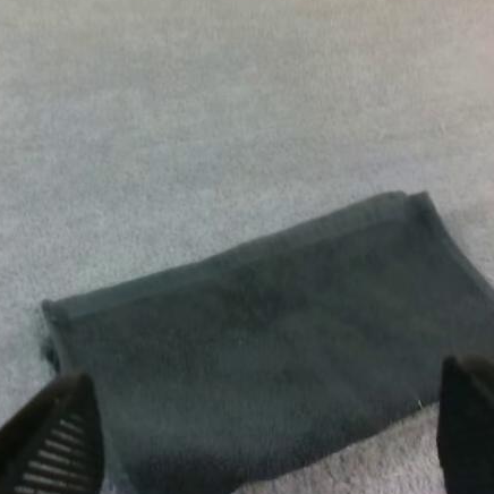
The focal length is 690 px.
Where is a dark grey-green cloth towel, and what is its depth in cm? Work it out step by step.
Location: (246, 362)
Edges: (258, 240), (326, 454)
Apparent span = √((326 − 258)² + (454 − 240)²) = 225 px
True span ≈ 12.9 cm
Depth = focal length × true span ÷ apparent span = 690 × 12.9 ÷ 225 = 39.6 cm
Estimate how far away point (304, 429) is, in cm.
35.3
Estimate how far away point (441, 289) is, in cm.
44.0
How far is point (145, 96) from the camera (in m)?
0.45
